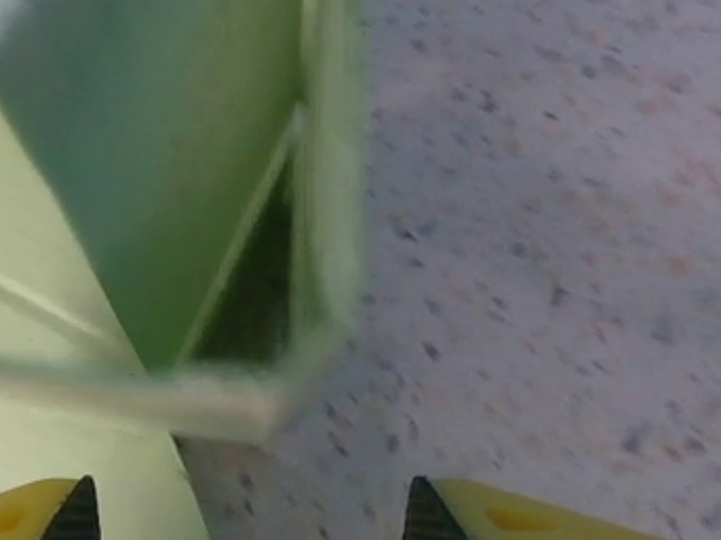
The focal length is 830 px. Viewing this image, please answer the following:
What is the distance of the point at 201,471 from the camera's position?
0.449 ft

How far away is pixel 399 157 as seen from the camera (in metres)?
0.147

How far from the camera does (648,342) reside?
0.476ft

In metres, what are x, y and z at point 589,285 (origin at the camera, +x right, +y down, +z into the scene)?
(0.038, 0.002, 0.146)

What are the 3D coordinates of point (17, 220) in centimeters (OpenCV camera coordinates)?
(-6.1, -0.9, 14.1)

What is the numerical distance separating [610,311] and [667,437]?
2.2cm

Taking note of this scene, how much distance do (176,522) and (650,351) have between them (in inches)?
3.26

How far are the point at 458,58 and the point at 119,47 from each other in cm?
11.1

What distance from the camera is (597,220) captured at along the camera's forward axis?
5.82 inches

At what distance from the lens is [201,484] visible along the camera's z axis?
137 millimetres

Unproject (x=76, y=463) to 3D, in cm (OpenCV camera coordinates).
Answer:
(-4.7, 3.2, 13.5)

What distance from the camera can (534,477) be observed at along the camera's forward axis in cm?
14.0

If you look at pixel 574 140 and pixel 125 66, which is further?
pixel 574 140

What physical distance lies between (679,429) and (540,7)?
76mm

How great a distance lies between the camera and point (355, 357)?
0.141m

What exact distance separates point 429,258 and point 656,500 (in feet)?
0.171

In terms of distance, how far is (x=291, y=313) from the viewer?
14.1 cm

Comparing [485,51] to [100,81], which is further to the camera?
[485,51]

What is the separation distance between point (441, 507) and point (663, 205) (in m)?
0.086

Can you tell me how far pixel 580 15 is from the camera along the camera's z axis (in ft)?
0.503
